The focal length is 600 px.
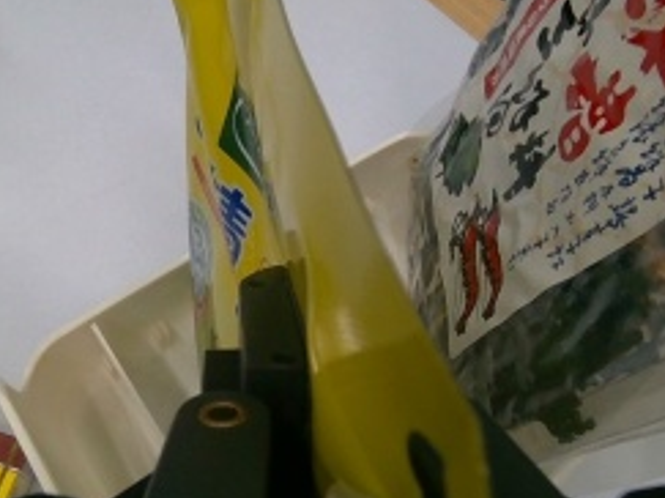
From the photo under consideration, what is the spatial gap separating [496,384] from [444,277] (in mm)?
50

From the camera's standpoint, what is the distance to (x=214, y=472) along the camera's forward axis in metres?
0.062

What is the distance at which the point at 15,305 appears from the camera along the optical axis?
26.6 cm

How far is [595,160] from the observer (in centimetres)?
15.4

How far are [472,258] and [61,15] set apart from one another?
0.311 meters

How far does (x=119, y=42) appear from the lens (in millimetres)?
361

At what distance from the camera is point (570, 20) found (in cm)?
17.6

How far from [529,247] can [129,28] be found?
302 mm

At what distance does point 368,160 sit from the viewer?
292 millimetres

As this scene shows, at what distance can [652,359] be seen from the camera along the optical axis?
132mm

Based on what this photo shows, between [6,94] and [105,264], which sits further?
[6,94]

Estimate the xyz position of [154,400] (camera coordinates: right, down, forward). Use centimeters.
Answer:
(-7.7, 6.6, 24.8)

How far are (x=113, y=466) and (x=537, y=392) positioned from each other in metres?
0.166

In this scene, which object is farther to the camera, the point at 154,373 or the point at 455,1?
the point at 455,1

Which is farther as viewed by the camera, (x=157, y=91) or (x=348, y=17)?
(x=348, y=17)

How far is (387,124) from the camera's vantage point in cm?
36.9

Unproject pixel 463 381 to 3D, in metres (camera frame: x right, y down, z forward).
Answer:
(0.040, 0.042, 0.192)
